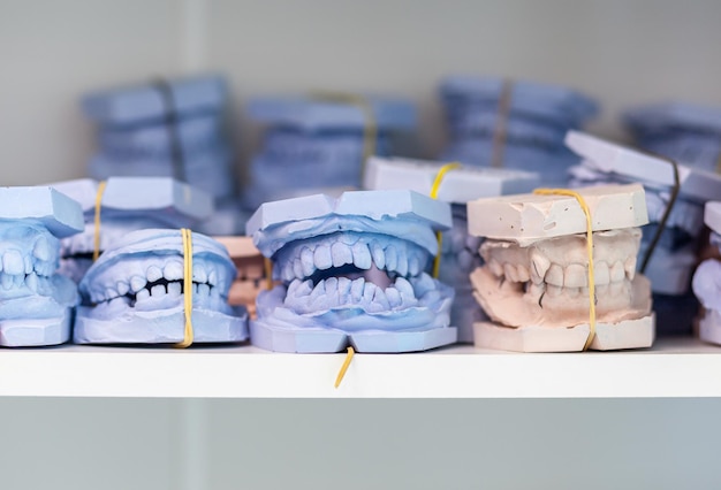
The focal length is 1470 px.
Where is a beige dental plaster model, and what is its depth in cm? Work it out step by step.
Pixel: (560, 272)
Edge pixels: (477, 269), (647, 281)
Size in pixels = sqrt((647 - 477)^2 + (281 - 269)^2) = 170 px
Physical size: about 5.9 cm
Distance from the camera = focal length * physical size / size in pixels = 1470 * 5.9 / 170 = 51.0 cm
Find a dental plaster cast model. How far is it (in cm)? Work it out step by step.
Pixel: (351, 274)
Edge pixels: (273, 272), (450, 290)
Size in pixels = sqrt((450 - 273)^2 + (290 - 272)^2) = 178 px
Physical size: about 6.1 cm
Distance from the camera = focal length * physical size / size in pixels = 1470 * 6.1 / 178 = 50.4 cm
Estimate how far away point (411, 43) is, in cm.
68.3
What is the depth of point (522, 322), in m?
0.513
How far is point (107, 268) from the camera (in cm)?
51.3
